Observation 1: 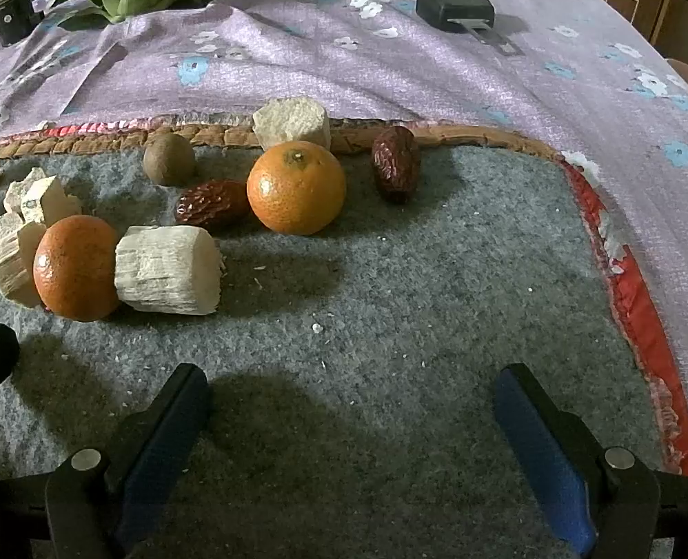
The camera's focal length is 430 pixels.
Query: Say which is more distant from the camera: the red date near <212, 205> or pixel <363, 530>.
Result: red date near <212, 205>
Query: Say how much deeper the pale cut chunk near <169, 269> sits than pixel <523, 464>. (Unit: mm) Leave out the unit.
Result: 25
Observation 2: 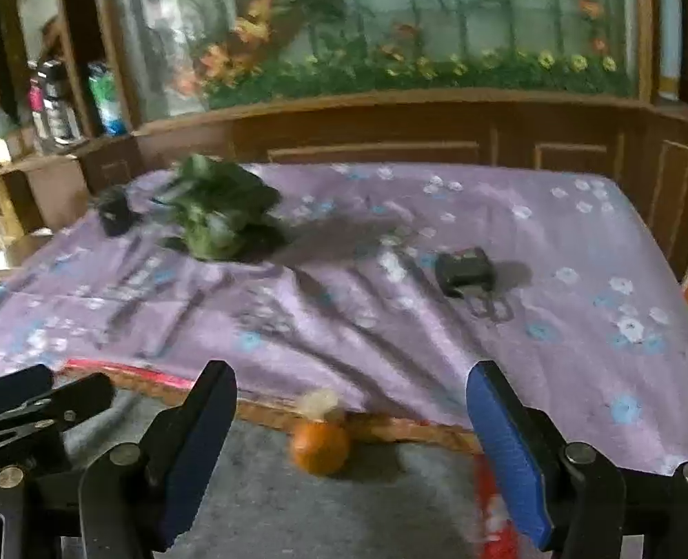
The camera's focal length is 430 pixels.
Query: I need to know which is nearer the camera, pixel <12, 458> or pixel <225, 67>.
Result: pixel <12, 458>
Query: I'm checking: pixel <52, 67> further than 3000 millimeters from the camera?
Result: No.
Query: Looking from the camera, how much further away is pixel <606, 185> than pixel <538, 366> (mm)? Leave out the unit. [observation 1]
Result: 49
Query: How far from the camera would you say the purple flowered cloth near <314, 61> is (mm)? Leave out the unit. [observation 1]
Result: 225
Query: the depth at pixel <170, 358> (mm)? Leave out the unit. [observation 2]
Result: 344
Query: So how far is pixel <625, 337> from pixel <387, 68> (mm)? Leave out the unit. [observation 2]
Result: 1143
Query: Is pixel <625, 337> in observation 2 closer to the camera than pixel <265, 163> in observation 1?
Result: No.
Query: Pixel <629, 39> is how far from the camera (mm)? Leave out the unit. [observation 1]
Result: 276
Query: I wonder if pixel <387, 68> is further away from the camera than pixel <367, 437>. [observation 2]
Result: Yes.
